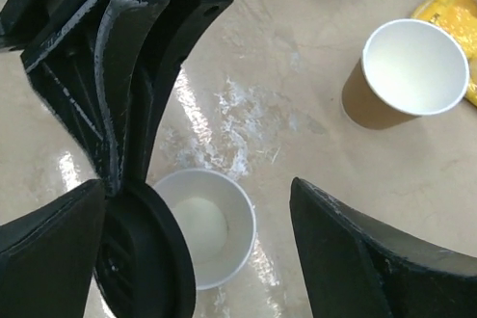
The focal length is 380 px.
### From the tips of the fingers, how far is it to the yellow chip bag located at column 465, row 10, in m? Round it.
0.41

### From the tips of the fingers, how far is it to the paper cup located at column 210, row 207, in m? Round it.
0.23

